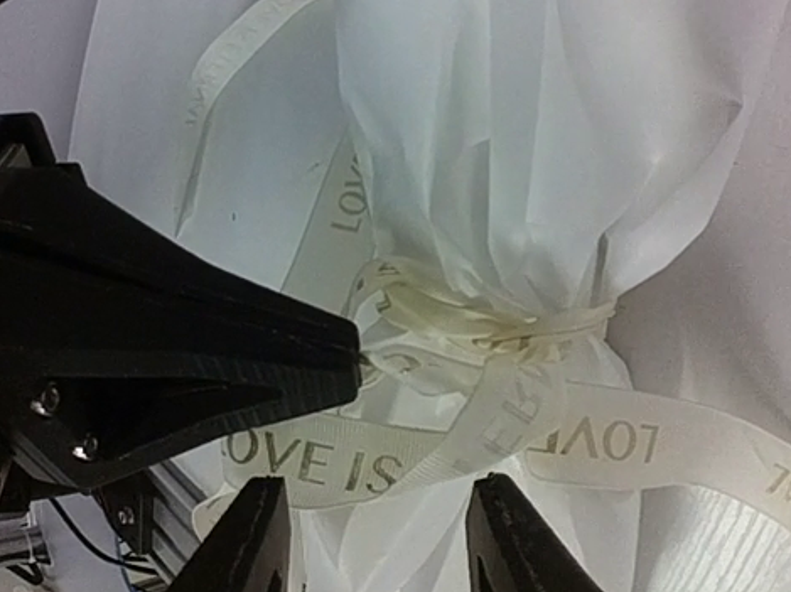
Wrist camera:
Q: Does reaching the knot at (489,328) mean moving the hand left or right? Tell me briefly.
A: Right, as far as I can tell.
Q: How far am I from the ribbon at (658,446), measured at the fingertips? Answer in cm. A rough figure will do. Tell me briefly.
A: 8 centimeters in a straight line.
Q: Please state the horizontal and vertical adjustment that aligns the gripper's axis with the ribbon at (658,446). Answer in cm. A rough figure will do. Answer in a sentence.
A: Move the gripper 7 centimeters right and 2 centimeters down.
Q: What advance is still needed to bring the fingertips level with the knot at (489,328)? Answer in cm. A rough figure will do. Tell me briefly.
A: Close to 4 centimeters.
